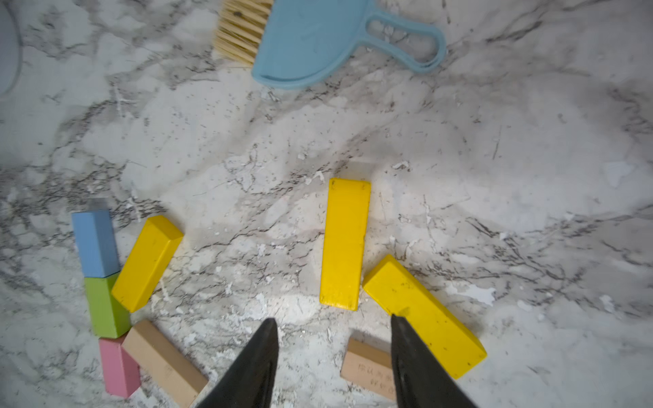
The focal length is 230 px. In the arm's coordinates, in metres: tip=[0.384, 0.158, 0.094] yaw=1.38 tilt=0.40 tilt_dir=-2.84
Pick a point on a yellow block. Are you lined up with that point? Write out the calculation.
Yellow block: at (391, 285)
Spot straight below the gripper: (349, 263)
Gap right in the image ≈ 0.030 m
Gap up in the image ≈ -0.014 m
Image right, in the arm's axes = (cos(yaw), sin(yaw)) = (cos(1.38), sin(1.38)) = (0.190, 0.982)
Image up, in the arm's axes = (-sin(yaw), cos(yaw)) = (-0.982, 0.190)
Move = gap right × image right + gap up × image up = 0.030 × (0.190, 0.982) + (-0.014) × (-0.982, 0.190) = (0.019, 0.027) m
Goal = tip + move = (0.384, 0.158) + (0.019, 0.027) = (0.403, 0.185) m
Distance to move = √(0.019² + 0.027²) = 0.033 m
Lined up (within 0.02 m)? 0.033 ≥ 0.02, so no
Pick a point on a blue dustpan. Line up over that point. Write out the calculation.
Blue dustpan: at (316, 31)
Spot straight below the gripper: (349, 263)
Gap right in the image ≈ -0.025 m
Gap up in the image ≈ 0.153 m
Image right, in the arm's axes = (cos(yaw), sin(yaw)) = (cos(1.38), sin(1.38)) = (0.190, 0.982)
Image up, in the arm's axes = (-sin(yaw), cos(yaw)) = (-0.982, 0.190)
Move = gap right × image right + gap up × image up = -0.025 × (0.190, 0.982) + 0.153 × (-0.982, 0.190) = (-0.155, 0.005) m
Goal = tip + move = (0.384, 0.158) + (-0.155, 0.005) = (0.229, 0.163) m
Distance to move = √((-0.155)² + 0.005²) = 0.155 m
Lined up to begin with (within 0.02 m)? 0.155 ≥ 0.02, so no
